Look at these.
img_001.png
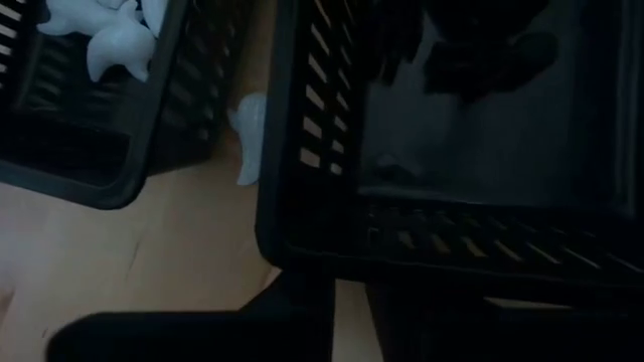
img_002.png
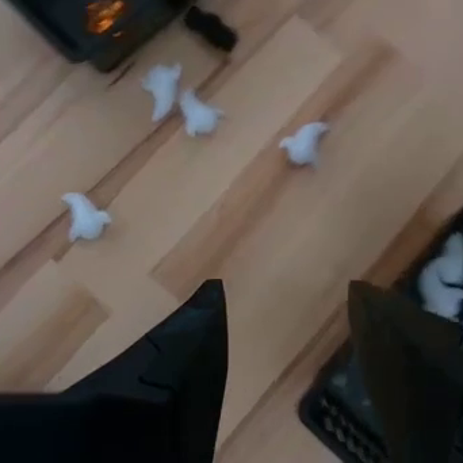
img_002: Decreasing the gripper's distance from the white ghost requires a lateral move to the left.
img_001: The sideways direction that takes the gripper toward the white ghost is left.
